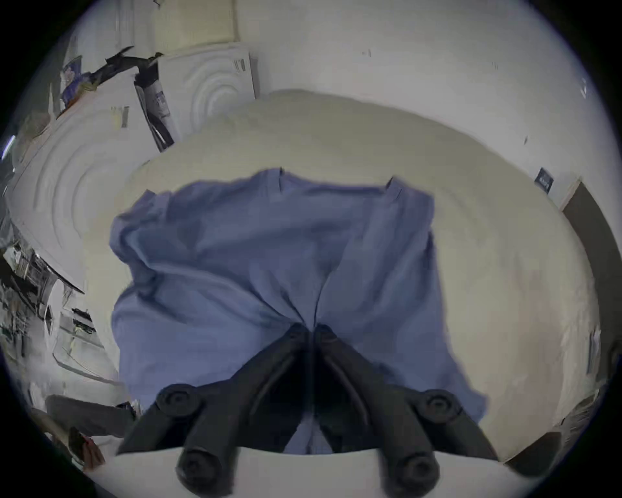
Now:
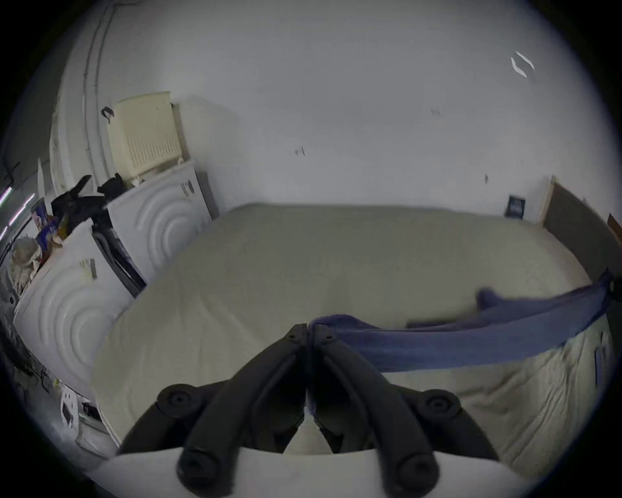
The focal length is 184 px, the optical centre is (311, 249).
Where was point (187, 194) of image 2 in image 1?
[238, 70]
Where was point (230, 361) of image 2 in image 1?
[323, 163]
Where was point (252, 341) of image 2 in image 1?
[347, 151]
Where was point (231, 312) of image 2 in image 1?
[313, 134]
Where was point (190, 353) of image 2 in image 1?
[260, 160]
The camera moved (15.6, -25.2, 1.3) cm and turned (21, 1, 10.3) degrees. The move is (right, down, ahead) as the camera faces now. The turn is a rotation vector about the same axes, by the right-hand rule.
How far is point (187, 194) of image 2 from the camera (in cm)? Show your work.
In image 1: (238, 70)
Lens distortion: too large to triangulate
Estimated depth ≈ 80.7 cm
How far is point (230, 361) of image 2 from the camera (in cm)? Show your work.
In image 1: (323, 163)
Lens distortion: too large to triangulate
Estimated depth ≈ 29.5 cm
